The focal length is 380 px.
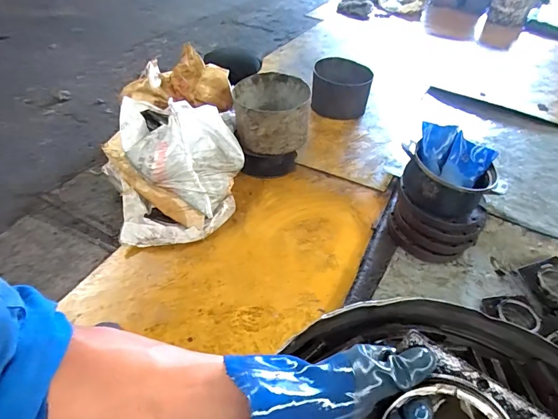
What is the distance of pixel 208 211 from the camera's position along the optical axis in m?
1.240

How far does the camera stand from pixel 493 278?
1.134 metres

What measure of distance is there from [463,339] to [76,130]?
1517 mm

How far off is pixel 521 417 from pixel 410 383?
0.330 feet

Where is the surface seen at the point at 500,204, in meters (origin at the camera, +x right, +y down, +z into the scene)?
(0.791, -0.018, 1.355)

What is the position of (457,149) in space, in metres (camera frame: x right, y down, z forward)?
(0.516, -0.174, 1.095)

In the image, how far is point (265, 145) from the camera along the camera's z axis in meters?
1.359

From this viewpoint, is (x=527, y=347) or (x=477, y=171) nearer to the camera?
(x=527, y=347)

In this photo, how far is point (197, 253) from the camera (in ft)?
3.825

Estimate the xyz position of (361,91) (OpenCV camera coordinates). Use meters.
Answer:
(0.368, -0.527, 1.689)

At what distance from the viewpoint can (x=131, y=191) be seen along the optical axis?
1.193 metres

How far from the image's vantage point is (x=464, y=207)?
40.57 inches

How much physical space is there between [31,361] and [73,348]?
0.034 meters

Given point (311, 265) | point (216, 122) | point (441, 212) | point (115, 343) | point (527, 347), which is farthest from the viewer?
point (216, 122)

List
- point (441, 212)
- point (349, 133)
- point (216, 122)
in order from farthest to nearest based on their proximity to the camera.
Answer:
1. point (349, 133)
2. point (216, 122)
3. point (441, 212)

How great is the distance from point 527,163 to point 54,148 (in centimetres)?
190.3

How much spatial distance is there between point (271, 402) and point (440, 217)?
2.941 ft

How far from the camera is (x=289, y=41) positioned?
2.364 meters

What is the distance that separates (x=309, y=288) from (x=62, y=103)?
1293 millimetres

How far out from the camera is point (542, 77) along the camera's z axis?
214.4cm

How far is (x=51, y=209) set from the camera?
1.228m

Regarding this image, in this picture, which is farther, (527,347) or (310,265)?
(310,265)

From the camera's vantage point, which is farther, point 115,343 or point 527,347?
point 527,347
